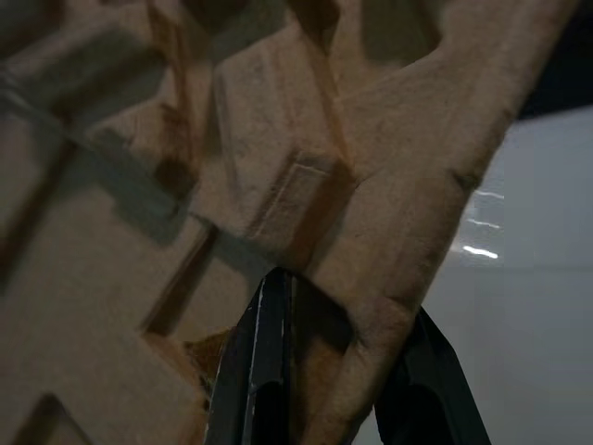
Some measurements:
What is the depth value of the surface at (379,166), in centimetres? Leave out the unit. 8.6
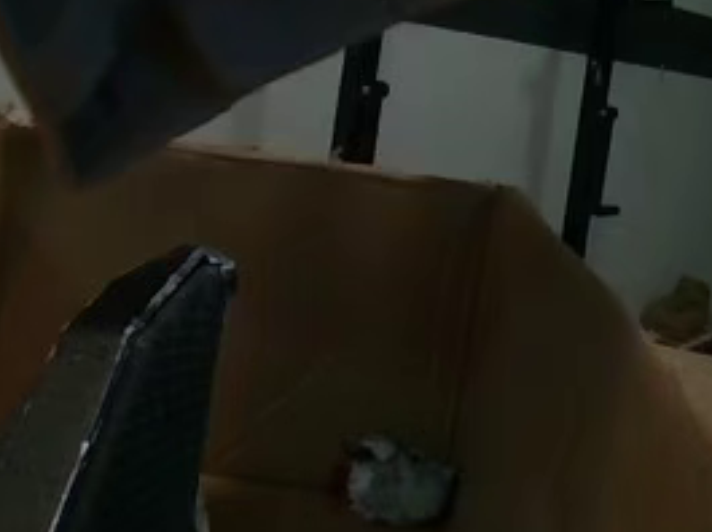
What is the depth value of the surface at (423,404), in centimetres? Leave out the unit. 53.2
